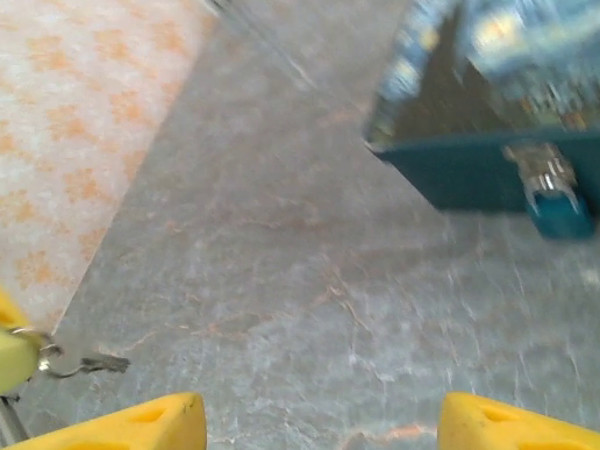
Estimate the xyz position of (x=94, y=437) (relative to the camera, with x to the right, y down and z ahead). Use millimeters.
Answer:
(-32, 34, 71)

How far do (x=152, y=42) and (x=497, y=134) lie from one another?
2.348ft

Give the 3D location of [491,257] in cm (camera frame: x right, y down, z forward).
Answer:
(10.4, 1.8, 24.1)

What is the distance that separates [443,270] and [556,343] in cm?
7.3

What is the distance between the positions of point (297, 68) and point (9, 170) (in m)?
0.442

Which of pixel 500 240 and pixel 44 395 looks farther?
pixel 44 395

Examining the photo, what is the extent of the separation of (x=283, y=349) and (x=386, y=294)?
8.7 cm

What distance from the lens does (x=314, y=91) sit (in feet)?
1.443

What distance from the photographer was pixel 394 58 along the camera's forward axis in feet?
0.829

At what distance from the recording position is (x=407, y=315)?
0.852 feet

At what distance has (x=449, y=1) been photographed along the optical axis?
242 millimetres

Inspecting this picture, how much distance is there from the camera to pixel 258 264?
1.230ft

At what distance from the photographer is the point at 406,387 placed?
0.786 ft

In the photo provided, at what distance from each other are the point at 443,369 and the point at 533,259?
0.238 ft

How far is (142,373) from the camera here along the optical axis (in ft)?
1.376

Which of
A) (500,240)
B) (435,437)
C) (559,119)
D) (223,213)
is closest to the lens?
(559,119)

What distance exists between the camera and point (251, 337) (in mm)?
342

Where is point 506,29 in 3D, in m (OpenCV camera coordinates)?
(0.095, -0.089, 0.206)

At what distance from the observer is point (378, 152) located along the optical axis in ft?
0.755

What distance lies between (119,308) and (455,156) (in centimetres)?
42.7

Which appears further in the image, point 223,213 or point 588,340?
point 223,213

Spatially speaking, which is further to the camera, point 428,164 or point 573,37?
point 428,164

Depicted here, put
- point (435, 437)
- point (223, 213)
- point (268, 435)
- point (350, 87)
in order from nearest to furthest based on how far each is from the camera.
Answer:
point (435, 437), point (268, 435), point (350, 87), point (223, 213)
